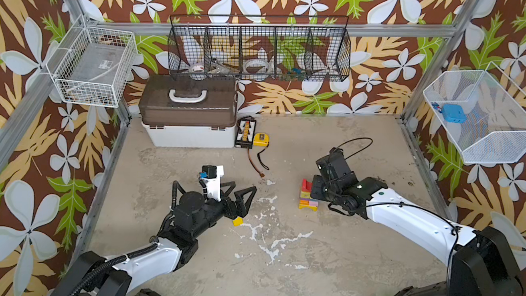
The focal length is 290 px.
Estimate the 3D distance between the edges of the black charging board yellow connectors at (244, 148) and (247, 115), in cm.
15.2
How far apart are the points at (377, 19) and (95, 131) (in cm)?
102.5
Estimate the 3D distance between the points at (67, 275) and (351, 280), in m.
0.703
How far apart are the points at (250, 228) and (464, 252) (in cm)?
58.9
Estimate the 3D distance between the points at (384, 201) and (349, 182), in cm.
10.8
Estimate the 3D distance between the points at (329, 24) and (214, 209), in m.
0.682
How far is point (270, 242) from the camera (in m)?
0.900
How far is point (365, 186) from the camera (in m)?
0.628
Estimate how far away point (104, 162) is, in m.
1.115
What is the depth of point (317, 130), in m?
1.185
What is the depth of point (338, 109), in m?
1.247
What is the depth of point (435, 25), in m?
0.948
